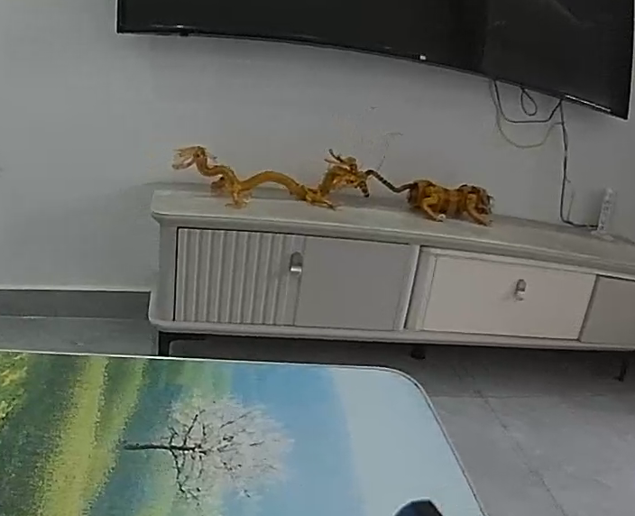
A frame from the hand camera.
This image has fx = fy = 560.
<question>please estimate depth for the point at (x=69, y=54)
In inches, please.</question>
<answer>50.9 inches</answer>
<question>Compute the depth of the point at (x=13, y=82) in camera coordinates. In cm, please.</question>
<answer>128.1 centimetres</answer>
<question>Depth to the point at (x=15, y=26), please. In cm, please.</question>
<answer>123.4 centimetres</answer>
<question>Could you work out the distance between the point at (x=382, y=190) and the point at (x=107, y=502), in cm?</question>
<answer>132.5 centimetres</answer>
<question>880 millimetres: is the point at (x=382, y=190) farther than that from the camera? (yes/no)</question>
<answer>Yes</answer>
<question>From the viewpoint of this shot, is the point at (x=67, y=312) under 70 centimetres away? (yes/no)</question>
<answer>No</answer>
